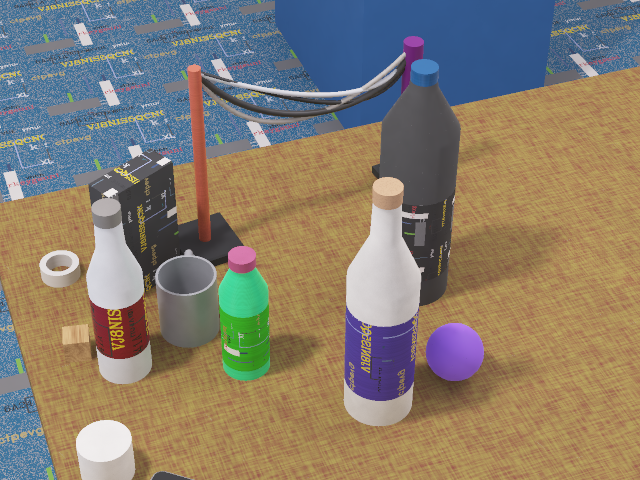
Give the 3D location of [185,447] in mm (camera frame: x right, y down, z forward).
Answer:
(-144, 222, 1440)

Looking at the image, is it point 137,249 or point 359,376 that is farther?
point 137,249

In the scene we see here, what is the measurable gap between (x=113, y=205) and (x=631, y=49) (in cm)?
212.0

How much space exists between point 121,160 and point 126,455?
1.568 meters

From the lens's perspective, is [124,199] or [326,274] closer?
[124,199]

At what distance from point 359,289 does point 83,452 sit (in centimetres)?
32.8

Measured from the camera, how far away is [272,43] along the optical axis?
3.241 meters

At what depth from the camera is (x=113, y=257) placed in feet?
4.619

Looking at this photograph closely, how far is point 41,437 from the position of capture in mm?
2281

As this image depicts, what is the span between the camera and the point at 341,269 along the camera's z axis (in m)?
1.661

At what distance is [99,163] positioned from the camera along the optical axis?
2871 mm

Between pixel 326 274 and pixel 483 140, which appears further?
pixel 483 140

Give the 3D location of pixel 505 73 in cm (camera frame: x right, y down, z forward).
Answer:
(40.2, -36.1, 291.3)

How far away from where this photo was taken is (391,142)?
4.835ft

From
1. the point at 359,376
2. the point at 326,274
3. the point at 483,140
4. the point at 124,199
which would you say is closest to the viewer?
the point at 359,376

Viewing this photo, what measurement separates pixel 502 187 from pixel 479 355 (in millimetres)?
367

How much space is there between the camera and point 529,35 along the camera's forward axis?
287.1 cm

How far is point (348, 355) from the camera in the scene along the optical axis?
1426 mm

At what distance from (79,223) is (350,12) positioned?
118.1 centimetres

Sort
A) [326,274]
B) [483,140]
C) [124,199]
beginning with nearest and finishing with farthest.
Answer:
[124,199]
[326,274]
[483,140]

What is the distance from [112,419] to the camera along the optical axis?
1470 mm

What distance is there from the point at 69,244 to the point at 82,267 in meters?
0.049

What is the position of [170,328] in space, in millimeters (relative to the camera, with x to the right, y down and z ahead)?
(-172, 102, 1543)
